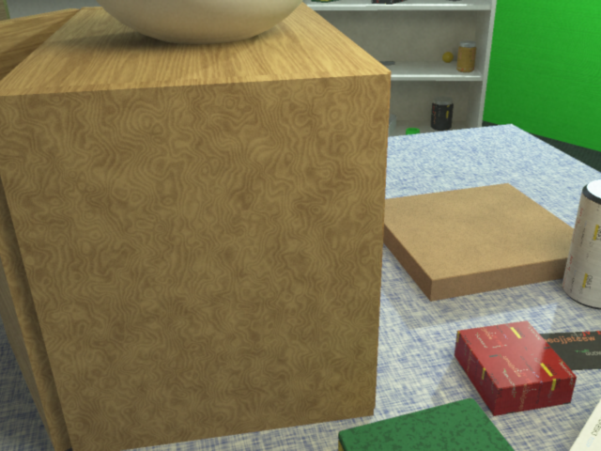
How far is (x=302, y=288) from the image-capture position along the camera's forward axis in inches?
17.27

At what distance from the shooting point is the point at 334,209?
0.414m

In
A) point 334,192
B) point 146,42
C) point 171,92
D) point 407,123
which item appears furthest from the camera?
point 407,123

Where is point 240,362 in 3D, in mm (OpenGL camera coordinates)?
(-45, -103, -459)

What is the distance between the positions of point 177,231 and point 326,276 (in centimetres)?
11.0

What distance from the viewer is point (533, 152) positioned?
104.0 cm

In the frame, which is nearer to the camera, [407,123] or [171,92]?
[171,92]

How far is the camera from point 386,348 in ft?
1.916

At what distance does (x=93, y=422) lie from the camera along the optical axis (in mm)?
463

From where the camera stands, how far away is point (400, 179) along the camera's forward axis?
3.105ft

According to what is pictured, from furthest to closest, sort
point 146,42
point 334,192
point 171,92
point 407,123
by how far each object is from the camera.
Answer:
point 407,123, point 146,42, point 334,192, point 171,92

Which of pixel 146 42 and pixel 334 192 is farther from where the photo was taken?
pixel 146 42

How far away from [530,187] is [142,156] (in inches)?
27.29

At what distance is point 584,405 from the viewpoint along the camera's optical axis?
20.12 inches

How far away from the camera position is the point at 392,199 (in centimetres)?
81.7

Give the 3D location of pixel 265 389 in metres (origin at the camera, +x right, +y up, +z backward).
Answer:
(-0.027, -0.127, -0.475)

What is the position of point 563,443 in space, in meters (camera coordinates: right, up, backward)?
(0.206, -0.170, -0.476)

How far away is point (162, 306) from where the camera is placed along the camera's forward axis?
1.400 ft

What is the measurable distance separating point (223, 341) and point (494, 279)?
0.341 metres

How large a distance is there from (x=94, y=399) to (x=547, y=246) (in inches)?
20.03

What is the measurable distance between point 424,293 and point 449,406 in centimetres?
20.6

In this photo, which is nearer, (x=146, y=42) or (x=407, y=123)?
(x=146, y=42)

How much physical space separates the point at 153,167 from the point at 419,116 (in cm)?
223.5
